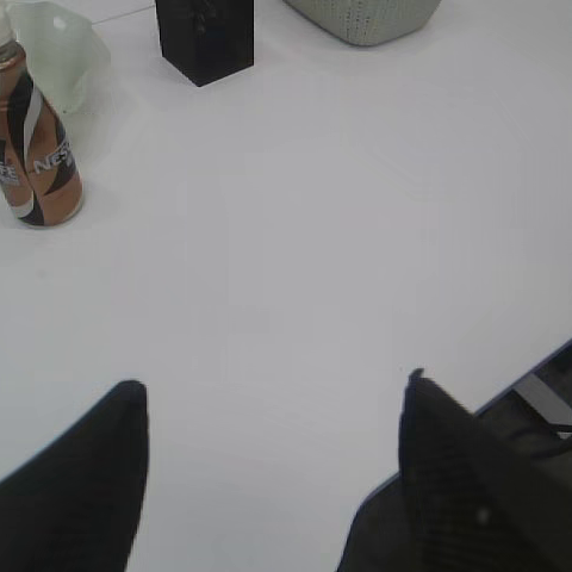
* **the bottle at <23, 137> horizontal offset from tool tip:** Left by 17 cm.
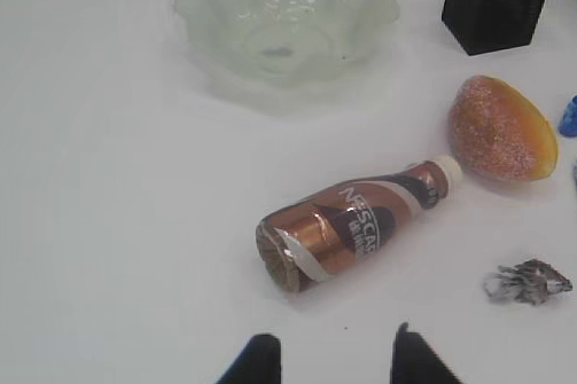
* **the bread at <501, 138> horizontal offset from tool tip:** Right by 13 cm.
